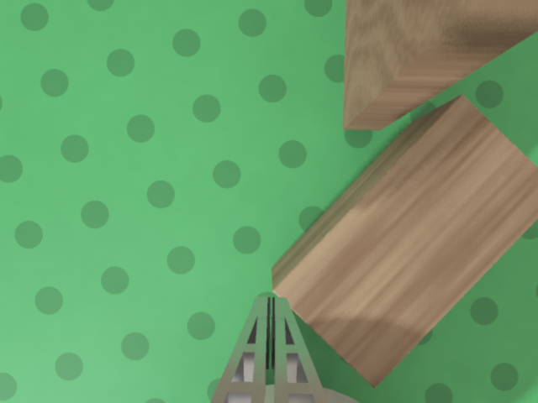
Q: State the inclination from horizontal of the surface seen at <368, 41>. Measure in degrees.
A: 90 degrees
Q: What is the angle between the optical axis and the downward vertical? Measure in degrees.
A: 0 degrees
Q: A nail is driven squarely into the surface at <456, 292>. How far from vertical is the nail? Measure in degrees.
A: 0 degrees
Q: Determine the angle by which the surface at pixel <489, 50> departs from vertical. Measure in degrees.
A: 0 degrees
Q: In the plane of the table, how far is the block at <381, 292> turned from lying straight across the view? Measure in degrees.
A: 46 degrees
